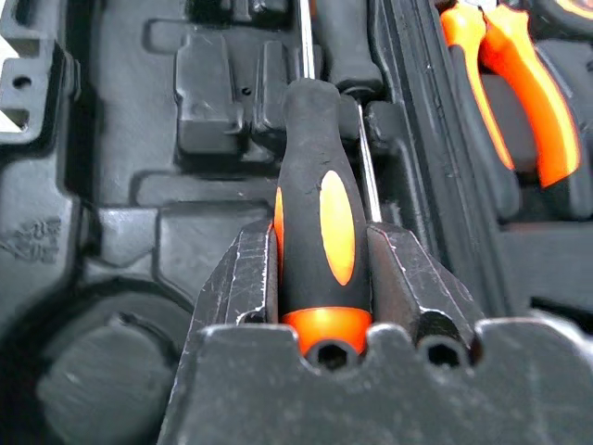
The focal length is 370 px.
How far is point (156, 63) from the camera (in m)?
0.150
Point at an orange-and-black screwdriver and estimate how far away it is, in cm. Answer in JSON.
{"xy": [314, 139], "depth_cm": 9.9}
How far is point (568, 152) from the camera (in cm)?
14.5
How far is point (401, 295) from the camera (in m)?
0.066
